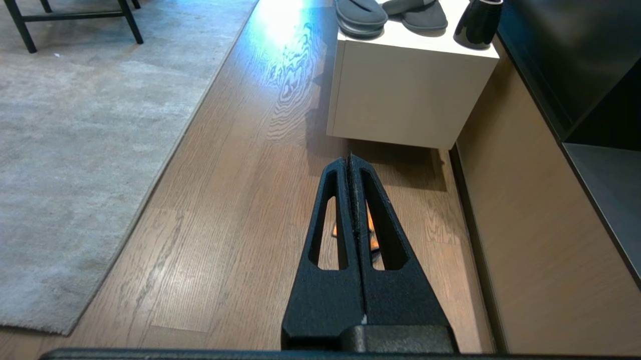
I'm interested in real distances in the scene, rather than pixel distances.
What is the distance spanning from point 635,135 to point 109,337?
110.7 cm

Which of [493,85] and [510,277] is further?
[493,85]

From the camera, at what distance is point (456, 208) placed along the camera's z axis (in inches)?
38.00

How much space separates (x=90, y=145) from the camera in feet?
3.282

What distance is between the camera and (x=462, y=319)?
74.7cm

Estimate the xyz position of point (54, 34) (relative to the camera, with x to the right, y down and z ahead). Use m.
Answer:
(-1.160, -0.630, 1.398)

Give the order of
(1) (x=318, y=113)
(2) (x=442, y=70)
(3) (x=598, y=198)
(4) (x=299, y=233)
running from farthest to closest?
(1) (x=318, y=113), (4) (x=299, y=233), (2) (x=442, y=70), (3) (x=598, y=198)

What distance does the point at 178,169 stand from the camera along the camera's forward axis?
3.197ft

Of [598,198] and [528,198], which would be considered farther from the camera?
[528,198]

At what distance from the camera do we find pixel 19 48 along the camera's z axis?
4.297ft

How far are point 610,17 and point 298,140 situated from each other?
809mm

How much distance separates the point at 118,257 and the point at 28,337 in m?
0.213

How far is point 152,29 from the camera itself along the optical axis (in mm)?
1494

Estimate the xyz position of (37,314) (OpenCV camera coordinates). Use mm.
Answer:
(-594, 287, 670)

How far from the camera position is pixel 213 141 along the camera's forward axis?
3.483ft

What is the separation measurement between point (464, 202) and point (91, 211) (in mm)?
1041

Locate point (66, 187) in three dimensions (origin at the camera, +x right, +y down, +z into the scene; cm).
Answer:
(-71.2, 2.4, 89.5)

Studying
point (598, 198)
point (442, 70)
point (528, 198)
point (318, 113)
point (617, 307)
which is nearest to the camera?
point (617, 307)

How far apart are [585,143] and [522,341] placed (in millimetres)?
407

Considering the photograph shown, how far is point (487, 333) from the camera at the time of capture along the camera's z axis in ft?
2.402

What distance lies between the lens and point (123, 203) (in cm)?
87.4

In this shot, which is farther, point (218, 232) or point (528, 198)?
point (218, 232)

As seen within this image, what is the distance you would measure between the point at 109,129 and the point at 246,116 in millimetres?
444
